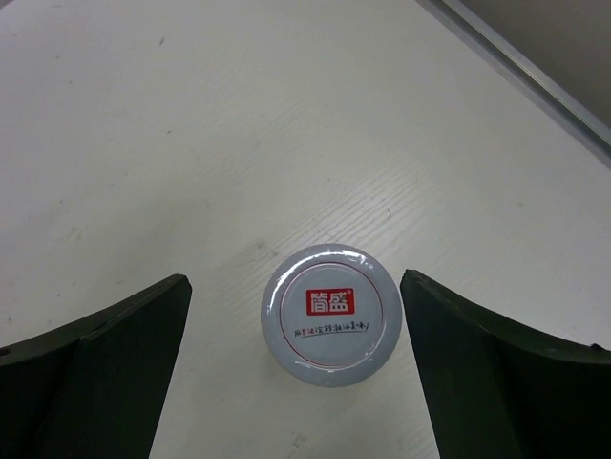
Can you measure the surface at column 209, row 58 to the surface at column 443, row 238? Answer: about 23.7 cm
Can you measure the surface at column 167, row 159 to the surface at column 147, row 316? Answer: about 20.8 cm
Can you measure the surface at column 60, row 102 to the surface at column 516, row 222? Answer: about 37.3 cm
